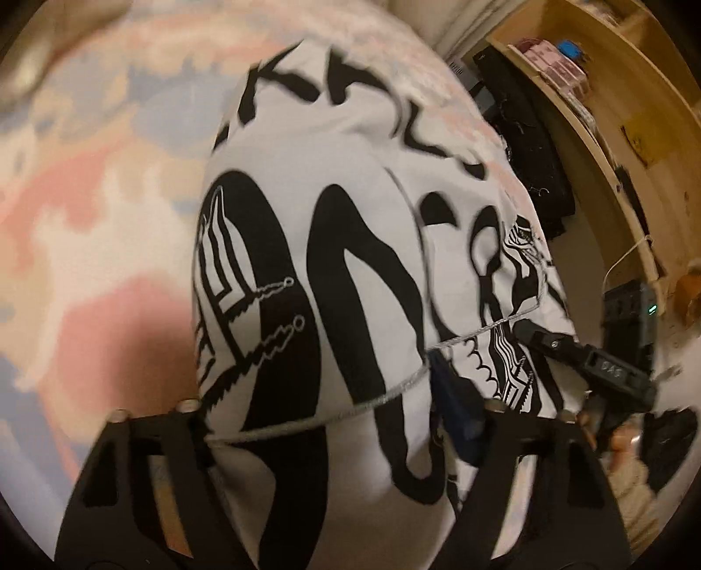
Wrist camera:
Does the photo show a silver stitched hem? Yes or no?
Yes.
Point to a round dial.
I don't see the round dial anywhere in the frame.
